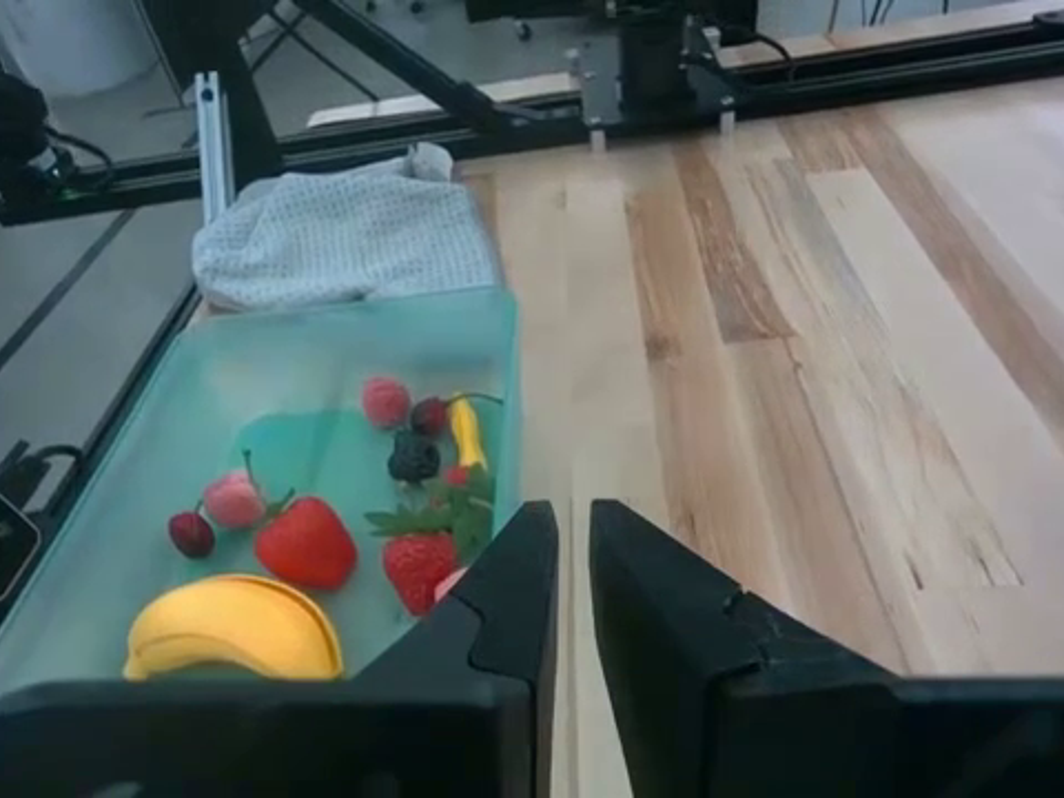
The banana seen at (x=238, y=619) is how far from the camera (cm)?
29
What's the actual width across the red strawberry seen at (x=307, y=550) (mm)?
42
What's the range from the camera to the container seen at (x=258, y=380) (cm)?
42
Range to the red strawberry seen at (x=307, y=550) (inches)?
13
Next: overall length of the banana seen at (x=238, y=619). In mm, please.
82
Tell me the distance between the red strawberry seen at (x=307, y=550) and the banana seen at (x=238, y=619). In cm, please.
4
